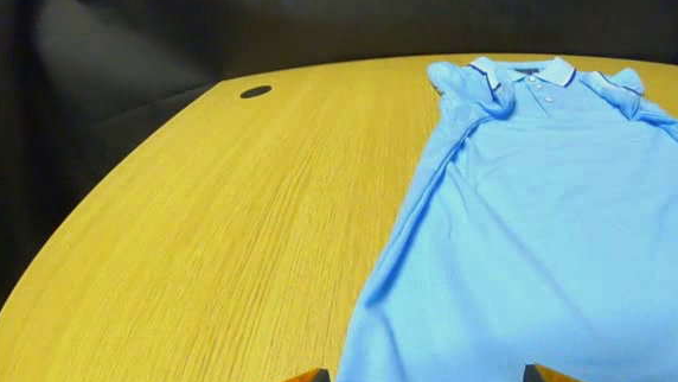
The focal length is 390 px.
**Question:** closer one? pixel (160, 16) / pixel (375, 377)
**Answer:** pixel (375, 377)

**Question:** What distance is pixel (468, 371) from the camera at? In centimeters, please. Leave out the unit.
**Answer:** 14.7

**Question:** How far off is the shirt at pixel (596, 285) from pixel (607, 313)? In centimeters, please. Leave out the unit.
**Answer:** 2.2

